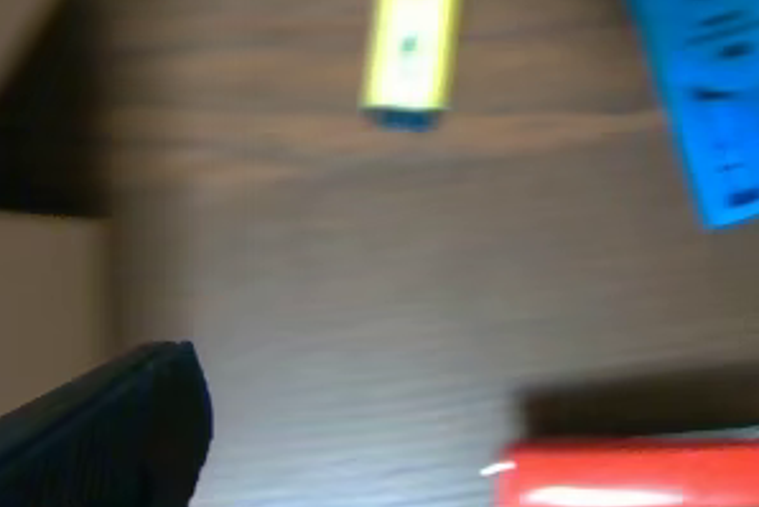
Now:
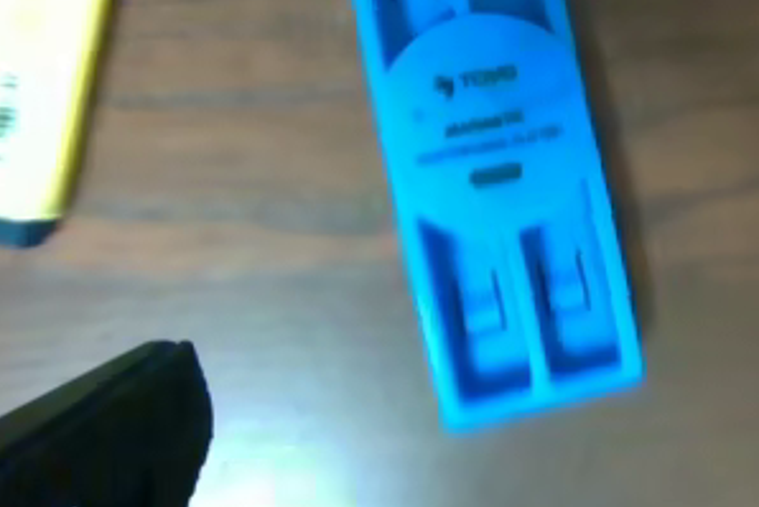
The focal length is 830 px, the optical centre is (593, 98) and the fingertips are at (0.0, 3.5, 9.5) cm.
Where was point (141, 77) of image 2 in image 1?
[479, 20]
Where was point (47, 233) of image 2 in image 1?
[435, 122]
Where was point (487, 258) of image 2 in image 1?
[733, 109]
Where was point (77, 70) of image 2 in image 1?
[450, 12]
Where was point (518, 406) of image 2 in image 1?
[758, 209]
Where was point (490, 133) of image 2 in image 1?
[730, 23]
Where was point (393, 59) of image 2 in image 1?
out of view
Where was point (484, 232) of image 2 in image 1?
[732, 91]
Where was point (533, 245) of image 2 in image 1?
out of view
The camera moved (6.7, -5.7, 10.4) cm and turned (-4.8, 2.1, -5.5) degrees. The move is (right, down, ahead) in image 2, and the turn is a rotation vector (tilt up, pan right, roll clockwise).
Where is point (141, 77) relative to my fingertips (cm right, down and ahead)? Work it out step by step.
Same point in image 1: (479, 20)
Lens distortion: small
Without the rotation = (479, 20) rotated by (4.8, -2.1, 5.5) degrees = (458, -64)
Parallax in x = 458 − 141 = 317 px
Pixels from centre = 458 − 593 = -135 px
Depth = (focal length × move right − pixels from centre × move ahead) ÷ parallax = (830 × 6.7 − (-135) × 10.4) ÷ 317 = (5561 − (-1404)) ÷ 317 = 6965 ÷ 317 = 22.0 cm
Right of the camera = (x − centre x) × depth ÷ focal length = (141 − 593) × 22.0 ÷ 830 = -12.0 cm
Down from the camera = (y − centre y) × depth ÷ focal length = (77 − 98) × 22.0 ÷ 830 = -0.6 cm
From the fingertips = (right, down, depth) − fingertips = (-12.0, -0.6, 22.0) − (0.0, 3.5, 9.5) = (-12.0, -4.1, 12.5) cm
Would closing now pinch that exact spot? no
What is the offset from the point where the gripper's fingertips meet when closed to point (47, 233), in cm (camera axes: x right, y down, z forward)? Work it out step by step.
Same point in image 1: (435, 122)
Lens distortion: small
Without the rotation = (435, 122) rotated by (4.8, -2.1, 5.5) degrees = (405, 36)
Parallax in x = 405 − 47 = 358 px
Pixels from centre = 405 − 593 = -188 px
Depth = (focal length × move right − pixels from centre × move ahead) ÷ parallax = (830 × 6.7 − (-188) × 10.4) ÷ 358 = (5561 − (-1955.2)) ÷ 358 = 7516.2 ÷ 358 = 21.0 cm
Right of the camera ≈ -14.0 cm
Down from the camera ≈ 3.4 cm
From the fingertips = (right, down, depth) − fingertips = (-14.0, 3.4, 21.0) − (0.0, 3.5, 9.5) = (-14.0, -0.1, 11.5) cm
Would closing now pinch that exact spot? no
